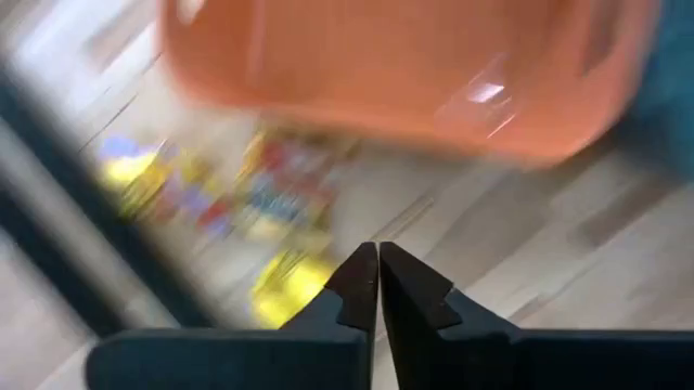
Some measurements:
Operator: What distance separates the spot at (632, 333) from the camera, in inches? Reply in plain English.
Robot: Looks like 1.4 inches.
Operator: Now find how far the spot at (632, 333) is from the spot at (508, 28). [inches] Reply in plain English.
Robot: Best guess: 8.7 inches.
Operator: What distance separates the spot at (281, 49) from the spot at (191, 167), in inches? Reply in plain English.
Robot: Around 3.9 inches.
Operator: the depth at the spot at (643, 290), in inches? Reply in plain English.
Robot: 8.5 inches.
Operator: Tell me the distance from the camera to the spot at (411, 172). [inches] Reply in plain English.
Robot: Its depth is about 8.9 inches.
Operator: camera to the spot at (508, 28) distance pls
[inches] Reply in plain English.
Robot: I'd say 8.3 inches.
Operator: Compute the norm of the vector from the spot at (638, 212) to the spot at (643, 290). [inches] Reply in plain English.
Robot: Looks like 1.9 inches.
